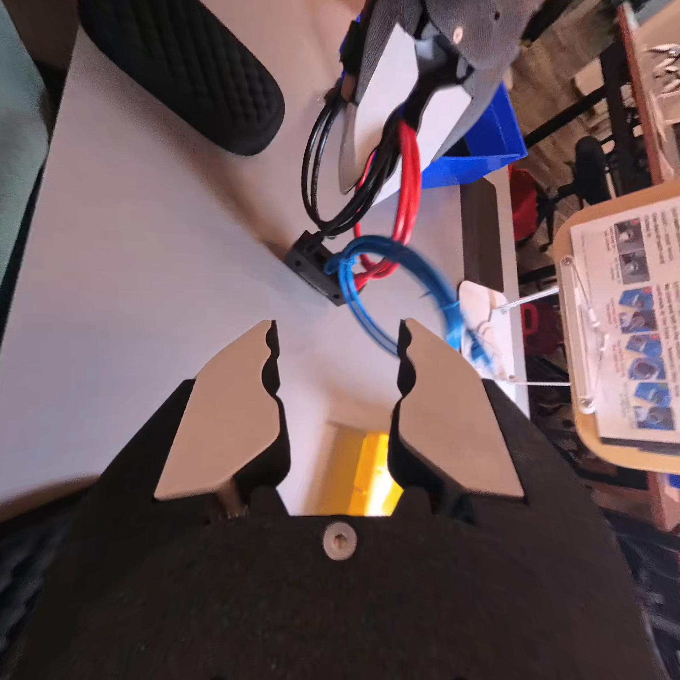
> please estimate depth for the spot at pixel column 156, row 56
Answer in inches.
Roughly 10.7 inches from the viewpoint.
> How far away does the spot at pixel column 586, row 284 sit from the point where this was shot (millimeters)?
Looks like 384 millimeters.
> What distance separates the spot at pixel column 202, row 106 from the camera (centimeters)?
Estimated at 28.9 centimeters.
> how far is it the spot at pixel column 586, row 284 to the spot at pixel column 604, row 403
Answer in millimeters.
Somewhere around 156 millimeters.
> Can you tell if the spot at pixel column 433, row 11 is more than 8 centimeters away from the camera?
Yes
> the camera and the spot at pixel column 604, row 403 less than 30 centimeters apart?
No
